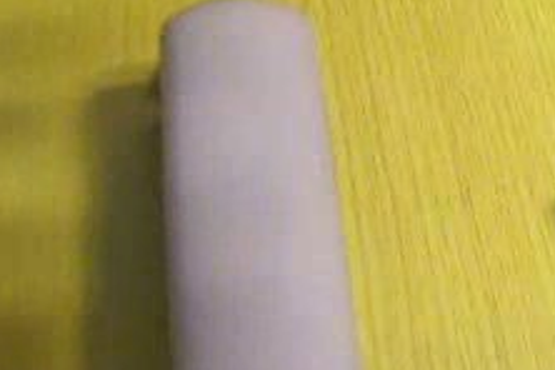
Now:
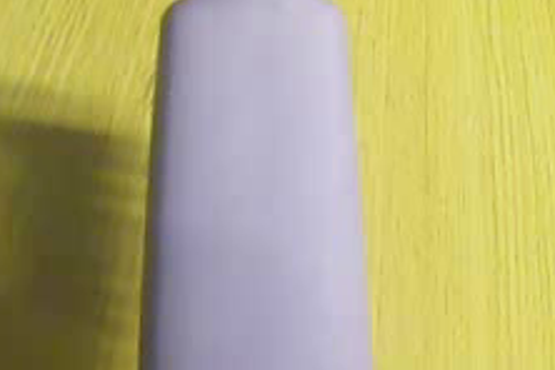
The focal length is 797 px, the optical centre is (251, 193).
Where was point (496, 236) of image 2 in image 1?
out of view
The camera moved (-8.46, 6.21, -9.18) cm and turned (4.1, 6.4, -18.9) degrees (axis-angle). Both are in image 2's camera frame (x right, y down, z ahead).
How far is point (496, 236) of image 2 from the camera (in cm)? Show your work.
Match in image 1: out of view, so can't triangulate
Depth by eye ~ 29.0 cm
